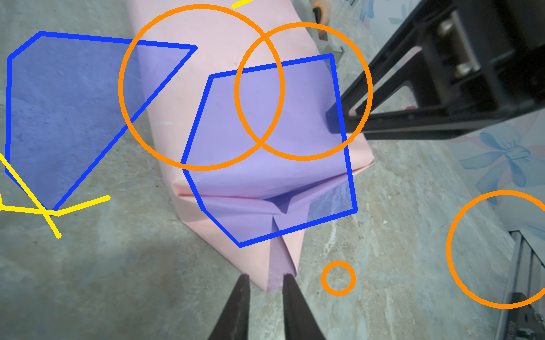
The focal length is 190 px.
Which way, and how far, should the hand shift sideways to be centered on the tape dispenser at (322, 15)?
For the tape dispenser at (322, 15): 7.9 cm right.

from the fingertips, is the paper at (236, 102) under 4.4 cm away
Nope

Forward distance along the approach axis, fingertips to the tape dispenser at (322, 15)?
28.7 cm ahead.

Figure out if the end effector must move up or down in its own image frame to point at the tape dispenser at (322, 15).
The answer is up.

